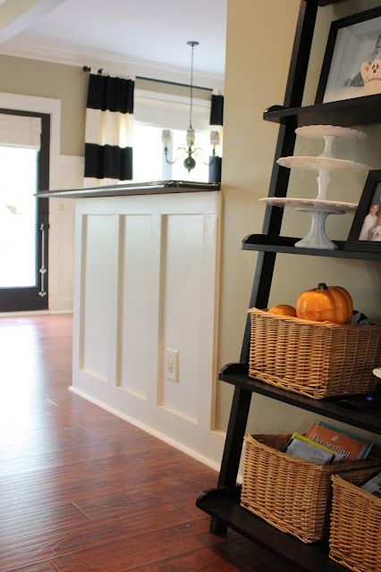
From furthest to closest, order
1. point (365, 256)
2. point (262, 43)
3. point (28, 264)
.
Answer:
point (28, 264)
point (262, 43)
point (365, 256)

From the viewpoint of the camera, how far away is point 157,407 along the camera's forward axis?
2.77 m

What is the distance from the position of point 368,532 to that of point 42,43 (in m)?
5.78

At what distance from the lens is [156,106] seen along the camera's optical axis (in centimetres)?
721

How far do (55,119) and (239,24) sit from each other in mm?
4398

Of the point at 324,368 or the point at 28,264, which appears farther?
the point at 28,264

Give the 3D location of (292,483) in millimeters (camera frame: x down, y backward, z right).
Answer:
(494, -1691, 255)

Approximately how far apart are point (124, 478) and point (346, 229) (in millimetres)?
1113

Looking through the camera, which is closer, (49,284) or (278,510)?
(278,510)

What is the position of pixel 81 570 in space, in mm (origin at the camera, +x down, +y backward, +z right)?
(702, -1672, -268)

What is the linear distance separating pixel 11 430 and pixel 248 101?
1611mm

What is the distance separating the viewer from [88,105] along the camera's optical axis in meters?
6.58

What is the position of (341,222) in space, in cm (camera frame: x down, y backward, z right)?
(-18, -192, 43)

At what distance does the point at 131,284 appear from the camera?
2.99 metres

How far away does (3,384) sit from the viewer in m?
3.54

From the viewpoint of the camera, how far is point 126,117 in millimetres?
6809

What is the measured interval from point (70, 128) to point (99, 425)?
14.2ft

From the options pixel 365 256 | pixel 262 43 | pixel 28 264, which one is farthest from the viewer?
pixel 28 264

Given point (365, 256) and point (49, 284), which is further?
point (49, 284)

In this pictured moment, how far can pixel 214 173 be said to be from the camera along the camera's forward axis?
24.4ft

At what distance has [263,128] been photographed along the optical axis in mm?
2256

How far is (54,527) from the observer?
74.9 inches

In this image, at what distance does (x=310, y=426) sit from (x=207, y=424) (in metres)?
0.55
